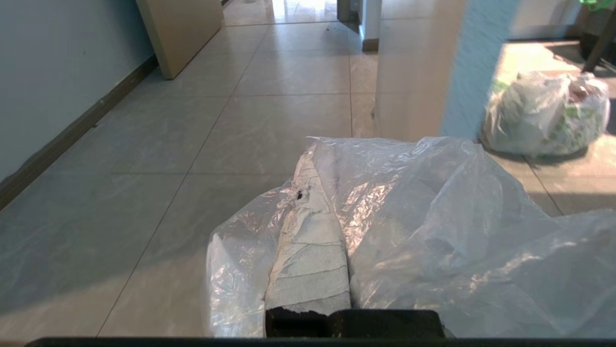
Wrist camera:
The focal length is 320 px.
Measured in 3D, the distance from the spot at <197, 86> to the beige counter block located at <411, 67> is 155.6 cm.
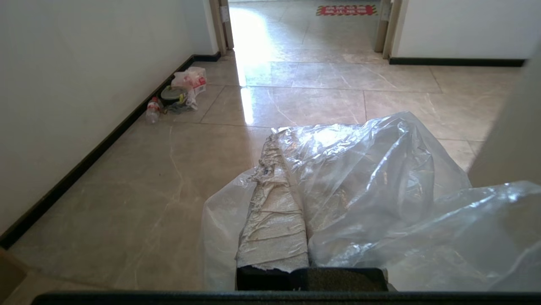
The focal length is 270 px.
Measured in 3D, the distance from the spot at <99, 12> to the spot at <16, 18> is 35.0 cm.
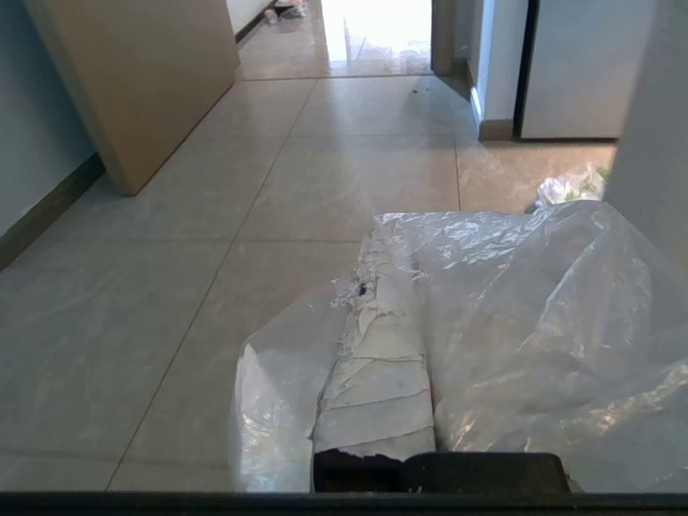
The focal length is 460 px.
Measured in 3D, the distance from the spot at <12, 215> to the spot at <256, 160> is 70.9 cm.
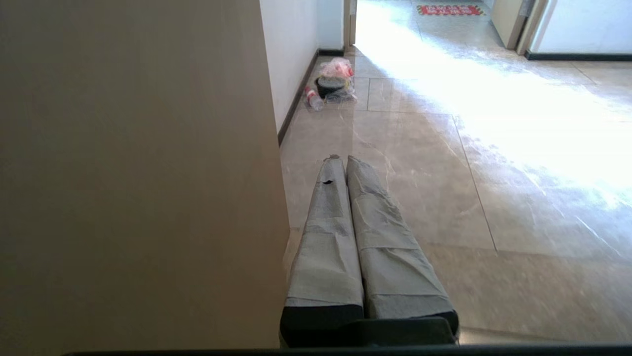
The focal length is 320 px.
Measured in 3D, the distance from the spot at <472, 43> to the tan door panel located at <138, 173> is 265.1 cm.
